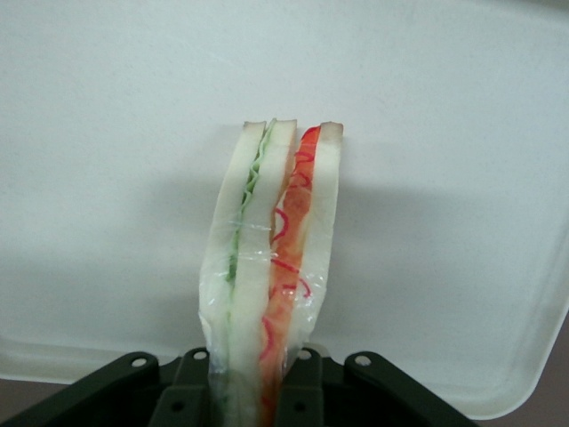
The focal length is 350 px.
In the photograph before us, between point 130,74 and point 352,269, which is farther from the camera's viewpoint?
point 352,269

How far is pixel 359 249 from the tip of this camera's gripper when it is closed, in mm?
79

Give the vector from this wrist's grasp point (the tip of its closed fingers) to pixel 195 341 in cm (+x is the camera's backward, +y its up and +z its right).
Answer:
(-5.4, -2.5, -4.6)

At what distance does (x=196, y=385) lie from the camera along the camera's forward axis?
9.8 cm

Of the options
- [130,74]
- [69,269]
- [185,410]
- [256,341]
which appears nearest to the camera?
[185,410]

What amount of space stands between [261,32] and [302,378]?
16.0cm

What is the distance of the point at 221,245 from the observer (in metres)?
0.123

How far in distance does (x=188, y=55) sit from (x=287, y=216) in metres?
0.106

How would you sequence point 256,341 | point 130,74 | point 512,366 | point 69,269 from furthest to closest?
point 512,366 > point 69,269 > point 130,74 > point 256,341

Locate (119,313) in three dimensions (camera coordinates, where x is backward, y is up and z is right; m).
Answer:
(-0.210, -0.058, -0.102)

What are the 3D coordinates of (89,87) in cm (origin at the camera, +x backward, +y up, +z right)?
(-17.6, 6.7, -10.1)

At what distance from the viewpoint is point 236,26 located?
17.2cm

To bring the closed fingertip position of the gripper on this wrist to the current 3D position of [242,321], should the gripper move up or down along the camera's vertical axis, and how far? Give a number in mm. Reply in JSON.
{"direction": "up", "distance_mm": 20}

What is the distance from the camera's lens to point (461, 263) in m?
0.214

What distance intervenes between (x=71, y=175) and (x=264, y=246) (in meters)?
0.132

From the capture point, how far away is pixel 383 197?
0.200 metres

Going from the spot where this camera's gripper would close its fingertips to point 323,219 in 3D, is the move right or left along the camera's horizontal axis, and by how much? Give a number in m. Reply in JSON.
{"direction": "right", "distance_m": 0.026}

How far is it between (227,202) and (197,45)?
9.3 centimetres

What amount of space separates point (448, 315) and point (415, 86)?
5.68 inches

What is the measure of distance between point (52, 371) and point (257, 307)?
0.608ft

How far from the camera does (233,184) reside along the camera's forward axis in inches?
5.55

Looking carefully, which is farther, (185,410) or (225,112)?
(225,112)

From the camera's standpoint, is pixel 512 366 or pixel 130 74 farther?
pixel 512 366

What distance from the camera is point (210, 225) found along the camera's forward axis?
7.83 inches

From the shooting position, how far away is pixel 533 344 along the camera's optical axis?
9.23 inches

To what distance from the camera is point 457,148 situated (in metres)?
0.195

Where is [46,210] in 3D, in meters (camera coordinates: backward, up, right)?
(-0.191, 0.004, -0.134)
